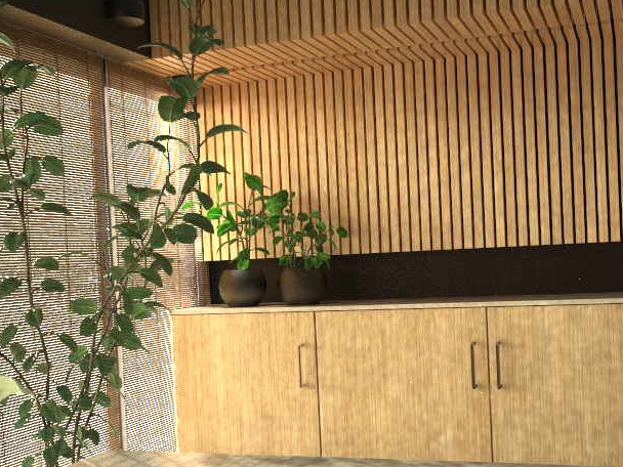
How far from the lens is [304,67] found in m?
6.92

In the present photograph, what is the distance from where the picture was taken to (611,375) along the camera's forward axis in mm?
5848

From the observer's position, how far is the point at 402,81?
6970mm

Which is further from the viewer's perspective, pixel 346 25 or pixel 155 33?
pixel 155 33

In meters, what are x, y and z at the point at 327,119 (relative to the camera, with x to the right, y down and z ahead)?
(0.12, -0.89, 7.17)

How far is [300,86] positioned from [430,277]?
182 cm

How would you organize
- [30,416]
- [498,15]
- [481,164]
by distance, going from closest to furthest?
[30,416] < [498,15] < [481,164]

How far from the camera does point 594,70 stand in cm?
650

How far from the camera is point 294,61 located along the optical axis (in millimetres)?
6788

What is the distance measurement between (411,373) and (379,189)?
1505 mm

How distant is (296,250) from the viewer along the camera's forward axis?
7.25 m

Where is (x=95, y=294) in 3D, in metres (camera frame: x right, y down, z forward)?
(-1.49, 0.42, 6.25)

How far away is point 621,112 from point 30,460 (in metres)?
4.53

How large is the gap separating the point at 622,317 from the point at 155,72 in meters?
3.76

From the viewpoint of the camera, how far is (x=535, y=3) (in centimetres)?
553

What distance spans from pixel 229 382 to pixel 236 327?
1.39 ft

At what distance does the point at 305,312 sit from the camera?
657 centimetres

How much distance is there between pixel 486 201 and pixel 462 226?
1.13 ft

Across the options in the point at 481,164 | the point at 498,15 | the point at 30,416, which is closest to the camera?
the point at 30,416

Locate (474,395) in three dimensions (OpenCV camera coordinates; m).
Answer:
(1.11, 1.11, 6.15)

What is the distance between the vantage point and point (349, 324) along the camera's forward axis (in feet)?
21.2

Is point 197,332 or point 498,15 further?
point 197,332

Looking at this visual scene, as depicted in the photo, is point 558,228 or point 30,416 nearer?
point 30,416
